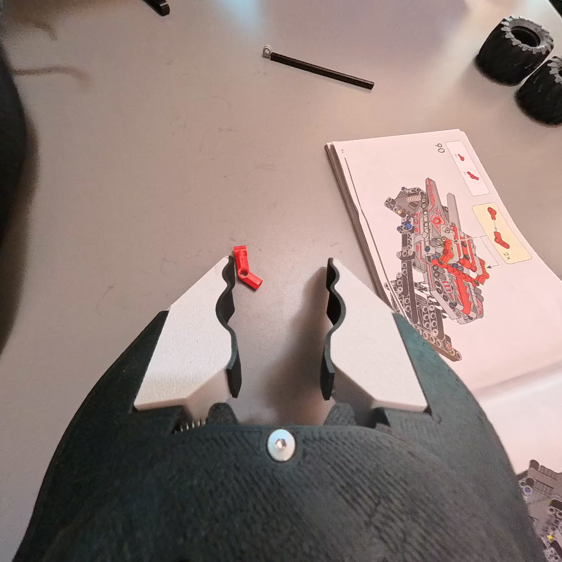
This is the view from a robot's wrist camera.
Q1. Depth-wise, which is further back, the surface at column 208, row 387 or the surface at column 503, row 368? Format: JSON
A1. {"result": "surface at column 503, row 368"}

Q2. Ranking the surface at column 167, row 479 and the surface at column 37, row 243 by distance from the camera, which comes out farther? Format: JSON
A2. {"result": "surface at column 37, row 243"}

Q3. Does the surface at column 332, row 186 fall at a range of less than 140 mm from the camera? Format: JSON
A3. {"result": false}

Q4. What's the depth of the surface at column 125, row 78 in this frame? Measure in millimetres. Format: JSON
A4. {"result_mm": 187}

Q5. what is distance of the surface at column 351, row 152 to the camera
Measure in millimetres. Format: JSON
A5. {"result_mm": 187}

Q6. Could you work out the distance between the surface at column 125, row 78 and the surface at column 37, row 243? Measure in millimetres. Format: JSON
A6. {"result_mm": 147}

